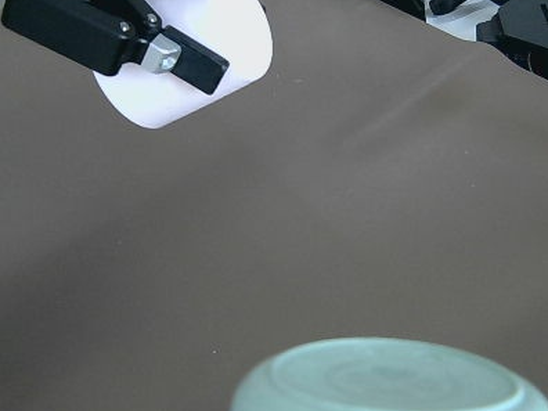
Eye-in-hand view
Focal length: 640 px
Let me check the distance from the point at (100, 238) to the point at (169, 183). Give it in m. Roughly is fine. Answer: I get 0.10 m.
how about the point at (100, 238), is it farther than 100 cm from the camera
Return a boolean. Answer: false
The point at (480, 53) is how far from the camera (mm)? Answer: Somewhere near 786 mm.
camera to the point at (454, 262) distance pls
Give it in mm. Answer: The camera is 575 mm from the point at (454, 262).
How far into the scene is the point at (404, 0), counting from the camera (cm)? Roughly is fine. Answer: Roughly 91 cm.
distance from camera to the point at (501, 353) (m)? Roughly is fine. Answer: Around 0.50 m.
